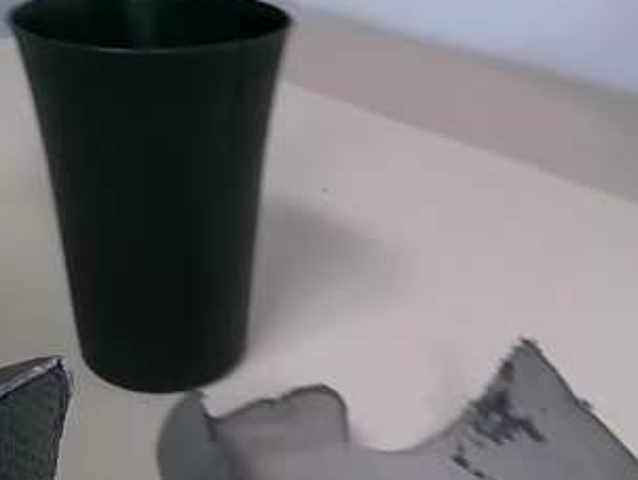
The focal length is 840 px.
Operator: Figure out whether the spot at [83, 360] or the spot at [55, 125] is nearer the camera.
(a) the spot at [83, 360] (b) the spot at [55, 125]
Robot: b
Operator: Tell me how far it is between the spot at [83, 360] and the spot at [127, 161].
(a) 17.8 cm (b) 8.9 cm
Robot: b
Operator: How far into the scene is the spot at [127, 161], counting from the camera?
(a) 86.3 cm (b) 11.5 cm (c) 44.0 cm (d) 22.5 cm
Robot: d
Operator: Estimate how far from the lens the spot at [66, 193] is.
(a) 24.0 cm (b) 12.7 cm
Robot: a
